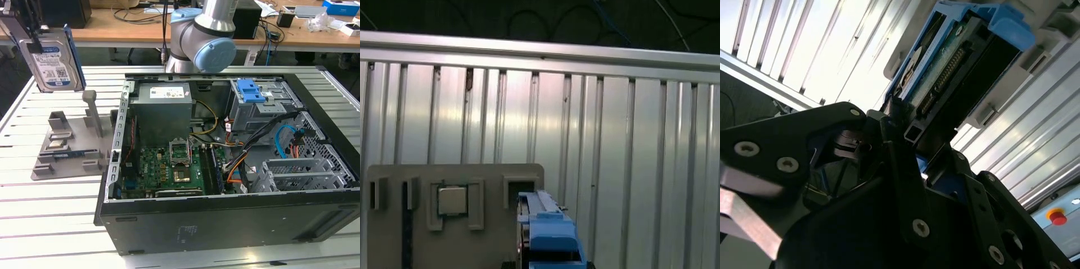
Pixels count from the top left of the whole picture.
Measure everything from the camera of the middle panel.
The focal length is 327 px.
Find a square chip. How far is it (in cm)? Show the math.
Location: (453, 200)
Edges: (452, 185), (452, 215)
Size in pixels = 215 - 185 = 30 px
Real size: about 3.4 cm
Distance from the camera = focal length * real size / size in pixels = 327 * 3.4 / 30 = 37.1 cm
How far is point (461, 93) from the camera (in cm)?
39.5
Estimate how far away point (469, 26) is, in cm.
124.7
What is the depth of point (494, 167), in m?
0.384
